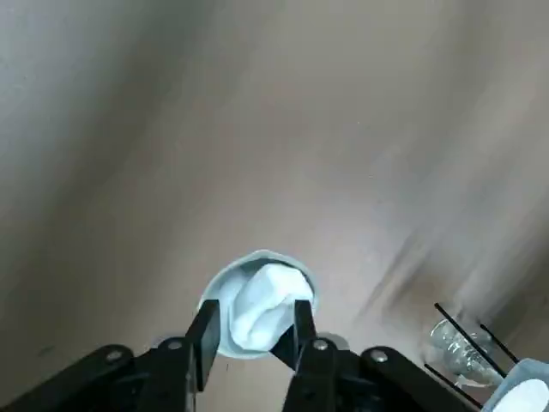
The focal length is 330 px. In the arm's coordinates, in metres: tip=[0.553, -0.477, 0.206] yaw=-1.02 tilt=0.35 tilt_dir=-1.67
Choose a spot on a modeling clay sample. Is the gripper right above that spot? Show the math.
Modeling clay sample: pixel (260, 306)
Where the gripper would land: (258, 318)
Error right in the image ≈ 0.001 m
Error up in the image ≈ 0.007 m
Image right, in the arm's axes = (cos(yaw), sin(yaw)) = (cos(-1.02), sin(-1.02)) = (0.523, -0.852)
Image up, in the arm's axes = (-sin(yaw), cos(yaw)) = (0.852, 0.523)
Move = error right · image right + error up · image up = 0.001 · (0.523, -0.852) + 0.007 · (0.852, 0.523) = (0.006, 0.003) m
Goal = tip + move = (0.553, -0.477) + (0.006, 0.003) = (0.559, -0.474) m
Length of the move = √(0.006² + 0.003²) = 0.007 m
Lined up (within 0.02 m)? 0.007 < 0.02, so yes
